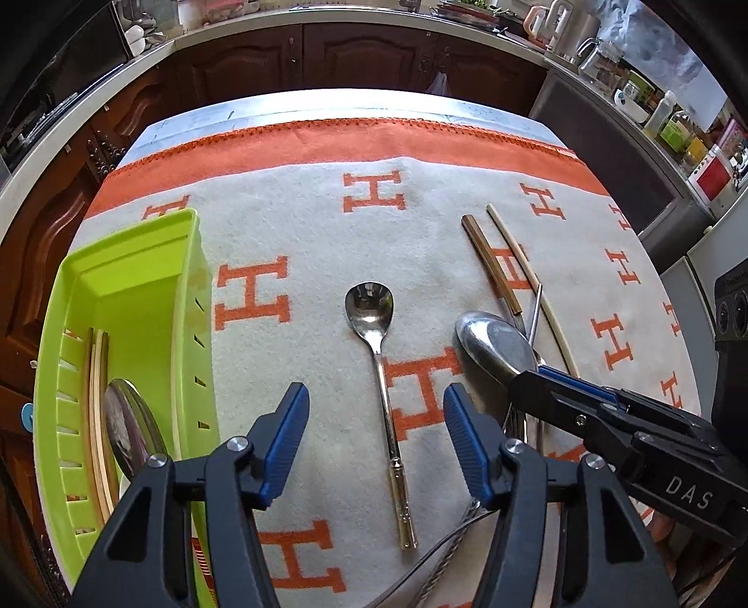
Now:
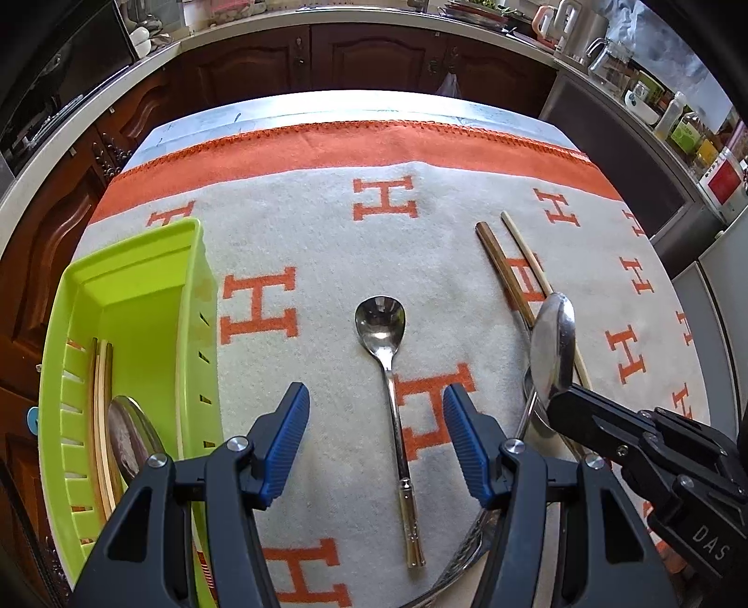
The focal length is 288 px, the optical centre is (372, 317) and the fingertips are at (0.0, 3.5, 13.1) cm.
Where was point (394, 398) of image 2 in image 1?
[383, 380]
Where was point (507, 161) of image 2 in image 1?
[494, 157]
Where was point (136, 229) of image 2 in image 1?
[132, 221]
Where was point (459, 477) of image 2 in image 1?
[449, 458]
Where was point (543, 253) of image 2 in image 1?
[528, 244]
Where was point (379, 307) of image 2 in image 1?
[368, 290]
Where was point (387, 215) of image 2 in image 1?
[376, 208]
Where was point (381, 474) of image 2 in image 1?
[371, 454]
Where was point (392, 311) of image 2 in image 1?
[380, 295]
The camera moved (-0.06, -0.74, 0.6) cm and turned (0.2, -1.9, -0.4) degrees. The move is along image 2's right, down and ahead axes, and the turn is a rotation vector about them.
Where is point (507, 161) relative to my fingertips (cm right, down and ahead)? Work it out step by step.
In image 1: (494, 157)
Lens distortion: too large to triangulate
Estimated depth ≈ 24.4 cm
Right of the camera ≈ 14.0 cm
Down from the camera ≈ -16.2 cm
From the fingertips = (right, down, depth) - fingertips = (14.0, -16.2, 24.4) - (0.0, 3.5, 13.1) = (14.0, -19.7, 11.3) cm
Would the fingertips close on that exact spot? no
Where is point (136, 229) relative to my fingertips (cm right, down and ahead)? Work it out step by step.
In image 1: (132, 221)
Lens distortion: too large to triangulate
Estimated depth ≈ 17.1 cm
Right of the camera ≈ -19.6 cm
Down from the camera ≈ -7.3 cm
From the fingertips = (right, down, depth) - fingertips = (-19.6, -7.3, 17.1) - (0.0, 3.5, 13.1) = (-19.6, -10.8, 4.0) cm
Would the fingertips close on that exact spot? no
